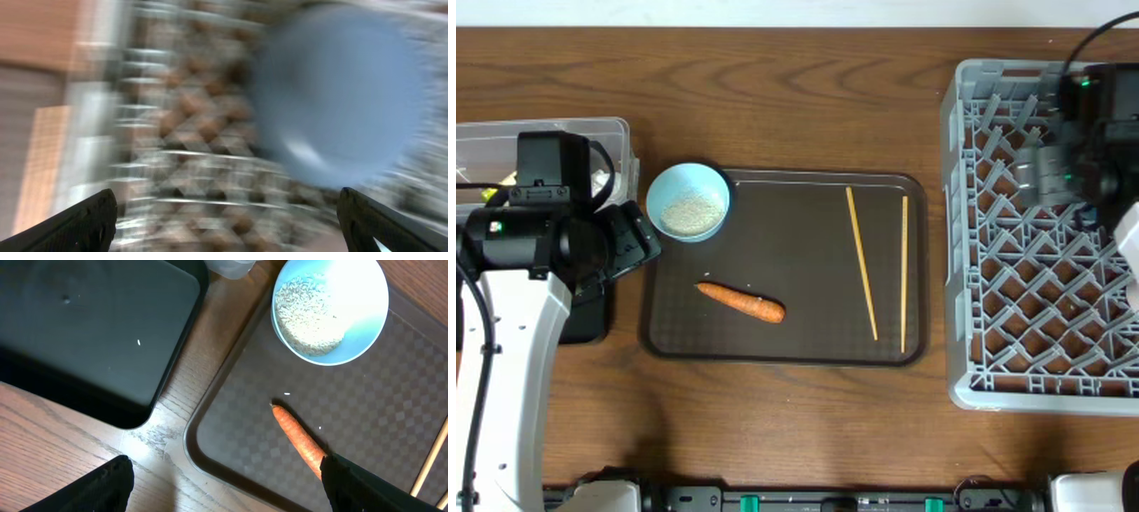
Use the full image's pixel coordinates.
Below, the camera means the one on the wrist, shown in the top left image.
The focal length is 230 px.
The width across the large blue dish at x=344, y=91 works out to 16.7 centimeters.
